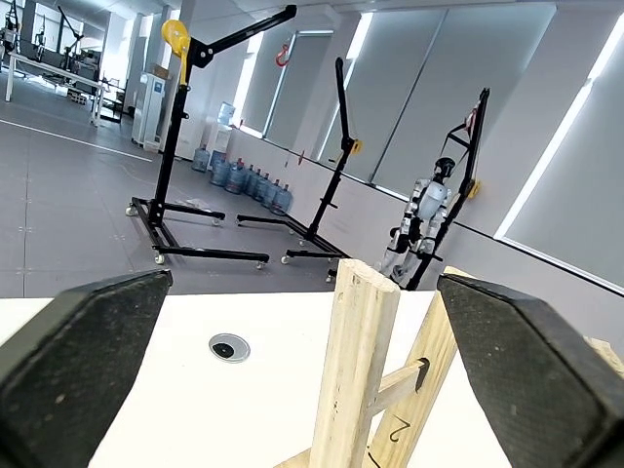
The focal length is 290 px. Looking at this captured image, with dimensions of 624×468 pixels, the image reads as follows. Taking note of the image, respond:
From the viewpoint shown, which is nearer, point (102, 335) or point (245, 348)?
point (102, 335)

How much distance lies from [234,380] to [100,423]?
12.55 inches

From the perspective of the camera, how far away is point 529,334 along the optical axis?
0.06 meters

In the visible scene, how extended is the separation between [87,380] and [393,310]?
4.91 inches

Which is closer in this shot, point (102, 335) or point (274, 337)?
point (102, 335)

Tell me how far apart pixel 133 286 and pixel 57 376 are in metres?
0.03

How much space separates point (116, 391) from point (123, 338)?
1.3 centimetres

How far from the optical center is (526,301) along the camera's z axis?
6.9cm

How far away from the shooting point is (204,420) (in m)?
0.30

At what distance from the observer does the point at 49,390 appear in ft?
0.19

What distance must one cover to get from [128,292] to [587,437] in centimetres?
10.5

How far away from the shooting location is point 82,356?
0.06 metres

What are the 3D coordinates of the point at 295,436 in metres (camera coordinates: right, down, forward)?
(-0.017, 0.198, 0.325)

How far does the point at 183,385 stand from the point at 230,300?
7.73 inches

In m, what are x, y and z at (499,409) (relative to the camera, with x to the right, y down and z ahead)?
(0.045, 0.037, 0.070)

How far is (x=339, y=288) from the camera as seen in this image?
0.540 ft

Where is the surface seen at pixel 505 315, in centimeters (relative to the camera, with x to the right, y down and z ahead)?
(4.5, 1.4, 6.9)

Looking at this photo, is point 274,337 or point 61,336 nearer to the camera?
point 61,336

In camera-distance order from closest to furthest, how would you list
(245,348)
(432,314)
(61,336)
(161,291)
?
(61,336) < (161,291) < (432,314) < (245,348)

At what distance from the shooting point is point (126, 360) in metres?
0.08

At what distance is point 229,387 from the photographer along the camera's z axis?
1.156ft

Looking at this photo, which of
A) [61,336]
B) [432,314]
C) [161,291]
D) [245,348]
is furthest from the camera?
[245,348]

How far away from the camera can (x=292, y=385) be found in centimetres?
39.2
